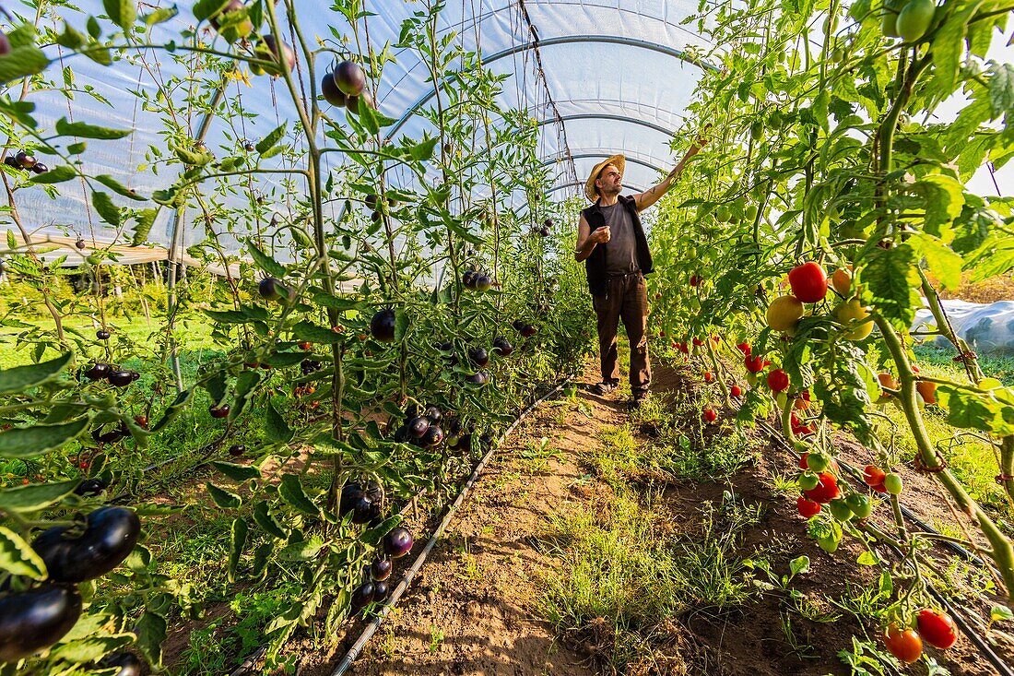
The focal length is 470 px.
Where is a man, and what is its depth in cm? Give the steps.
Position in the image: (620, 266)
Endpoints: (620, 154), (632, 404)
Size in pixels = √((632 − 620)² + (404 − 154)²) = 250 px
True size ≈ 172.5 cm
Distance from the camera = focal length × true size / size in pixels = 470 × 172.5 / 250 = 324.3 cm
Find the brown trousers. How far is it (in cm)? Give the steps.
Position in the image: (635, 325)
Endpoints: (620, 278), (635, 395)
Size in pixels = √((635 − 620)² + (395 − 278)²) = 118 px
True size ≈ 81.9 cm
Distance from the camera = focal length × true size / size in pixels = 470 × 81.9 / 118 = 326.2 cm
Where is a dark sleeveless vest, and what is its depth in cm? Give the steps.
Position in the image: (599, 250)
Endpoints: (597, 294), (630, 197)
Size in pixels = √((630 − 597)² + (294 − 197)²) = 102 px
True size ≈ 71.5 cm
Distance from the camera = focal length × true size / size in pixels = 470 × 71.5 / 102 = 329.5 cm
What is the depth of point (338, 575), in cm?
134.3
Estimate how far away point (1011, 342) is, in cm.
461.3
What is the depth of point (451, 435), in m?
1.828
